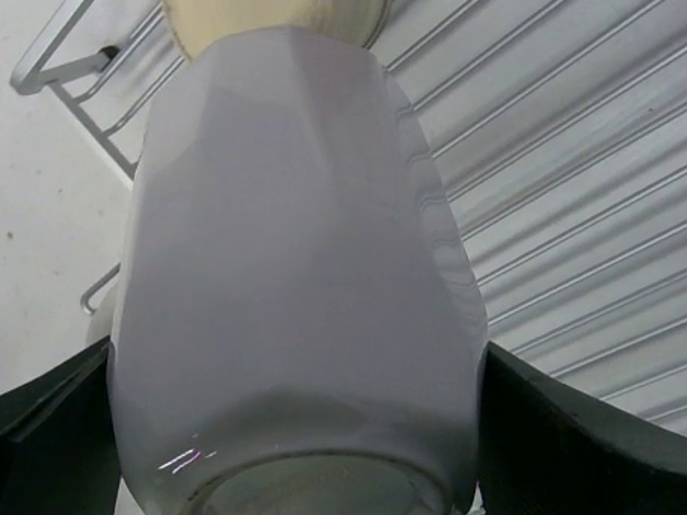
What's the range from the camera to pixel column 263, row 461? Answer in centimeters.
8.3 centimeters
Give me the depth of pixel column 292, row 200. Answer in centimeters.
10.4 centimeters
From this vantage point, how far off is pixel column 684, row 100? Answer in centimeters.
30.2 centimeters
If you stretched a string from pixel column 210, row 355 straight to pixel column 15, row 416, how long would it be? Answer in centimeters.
3.2 centimeters
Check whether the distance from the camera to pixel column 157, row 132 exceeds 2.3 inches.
Yes
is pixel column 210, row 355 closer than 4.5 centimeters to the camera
No
